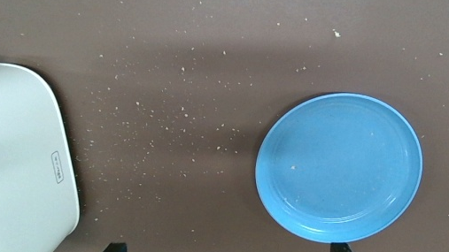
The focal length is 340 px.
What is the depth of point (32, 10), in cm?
37.8
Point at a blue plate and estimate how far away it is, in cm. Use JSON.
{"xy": [338, 171], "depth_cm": 42.7}
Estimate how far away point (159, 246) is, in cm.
47.2
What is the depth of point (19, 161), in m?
0.328
